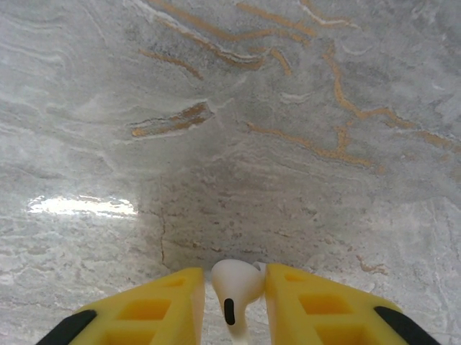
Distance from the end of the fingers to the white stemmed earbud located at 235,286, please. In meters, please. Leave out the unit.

0.004

